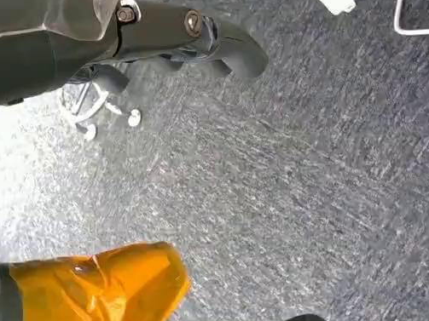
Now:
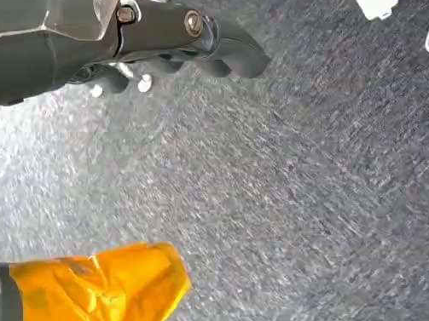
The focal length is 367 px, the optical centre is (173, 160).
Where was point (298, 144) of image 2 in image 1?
[292, 148]
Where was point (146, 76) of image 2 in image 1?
[134, 111]
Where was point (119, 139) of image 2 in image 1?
[119, 177]
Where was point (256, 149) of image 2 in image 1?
[252, 161]
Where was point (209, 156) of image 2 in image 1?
[208, 177]
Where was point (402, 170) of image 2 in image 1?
[400, 154]
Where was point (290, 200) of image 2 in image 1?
[295, 206]
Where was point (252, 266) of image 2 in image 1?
[271, 281]
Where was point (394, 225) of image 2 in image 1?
[405, 211]
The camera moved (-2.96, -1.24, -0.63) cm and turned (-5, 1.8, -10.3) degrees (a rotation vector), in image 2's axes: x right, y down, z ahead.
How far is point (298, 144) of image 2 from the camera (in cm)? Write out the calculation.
Same point in image 1: (292, 148)
Lens distortion: small
With the camera's turn undone = (292, 148) rotated by (5, -1.8, 10.3) degrees = (283, 137)
Shift in x = 283 − 298 = -15 px
Pixels from centre = 283 − 173 = 110 px
Depth = (focal length × move right − pixels from centre × move ahead) ÷ shift = (367 × (-2.96) − 110 × (-0.63)) ÷ (-15) = (-1086.32 − (-69.3)) ÷ (-15) = -1017.02 ÷ (-15) = 67.8 cm
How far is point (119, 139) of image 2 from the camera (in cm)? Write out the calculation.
Same point in image 1: (119, 177)
Lens distortion: small
With the camera's turn undone = (119, 177) rotated by (5, -1.8, 10.3) degrees = (108, 134)
Shift in x = 108 − 119 = -11 px
Pixels from centre = 108 − 173 = -65 px
Depth = (focal length × move right − pixels from centre × move ahead) ÷ shift = (367 × (-2.96) − (-65) × (-0.63)) ÷ (-11) = (-1086.32 − 40.95) ÷ (-11) = -1127.27 ÷ (-11) = 102.5 cm
